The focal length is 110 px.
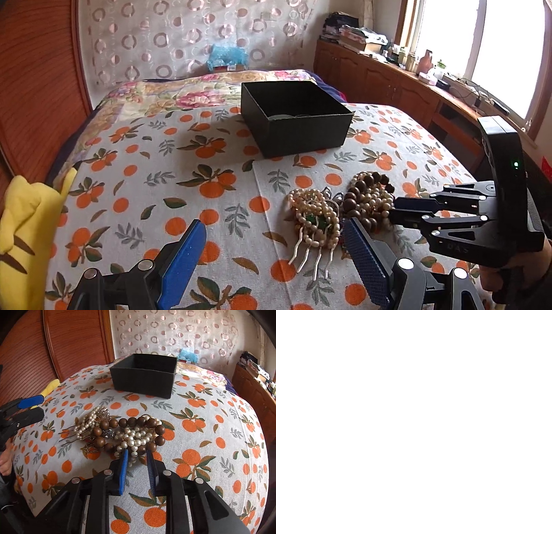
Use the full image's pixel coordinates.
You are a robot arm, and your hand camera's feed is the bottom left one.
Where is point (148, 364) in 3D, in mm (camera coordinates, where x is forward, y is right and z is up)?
(267, 32, 177)

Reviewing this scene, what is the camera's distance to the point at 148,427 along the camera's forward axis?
13.9 cm

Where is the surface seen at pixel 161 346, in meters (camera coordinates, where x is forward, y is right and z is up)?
(1.508, 0.444, 1.459)

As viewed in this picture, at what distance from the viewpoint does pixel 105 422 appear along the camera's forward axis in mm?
140

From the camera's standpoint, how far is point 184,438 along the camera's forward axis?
0.144m

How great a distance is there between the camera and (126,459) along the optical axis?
10.1 cm

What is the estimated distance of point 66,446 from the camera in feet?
0.478

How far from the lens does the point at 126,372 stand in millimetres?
183

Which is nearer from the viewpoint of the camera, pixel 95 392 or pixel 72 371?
pixel 95 392

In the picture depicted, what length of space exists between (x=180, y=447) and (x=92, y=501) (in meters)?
0.124

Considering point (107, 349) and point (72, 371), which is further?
point (107, 349)

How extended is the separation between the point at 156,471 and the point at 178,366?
4.215 ft

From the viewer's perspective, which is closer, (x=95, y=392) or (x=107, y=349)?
(x=95, y=392)

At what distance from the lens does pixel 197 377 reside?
2.849 ft

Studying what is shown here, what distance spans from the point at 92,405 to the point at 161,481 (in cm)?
19.2

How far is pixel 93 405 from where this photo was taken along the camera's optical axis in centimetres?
20.4

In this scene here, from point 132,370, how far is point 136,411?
0.078 metres
